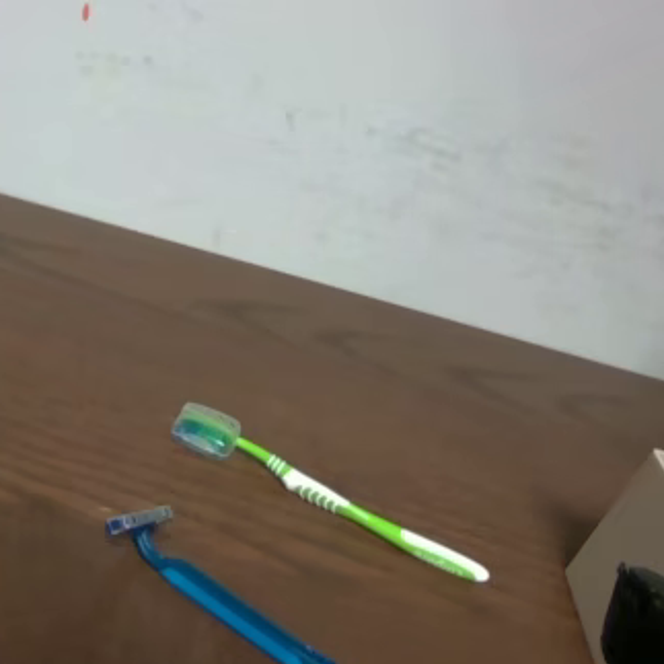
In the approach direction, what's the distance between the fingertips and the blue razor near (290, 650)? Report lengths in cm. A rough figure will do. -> 13 cm
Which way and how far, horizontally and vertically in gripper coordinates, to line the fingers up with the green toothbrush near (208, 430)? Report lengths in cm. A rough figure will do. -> Left: 4 cm and down: 12 cm
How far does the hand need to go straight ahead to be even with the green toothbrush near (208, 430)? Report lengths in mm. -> 252 mm
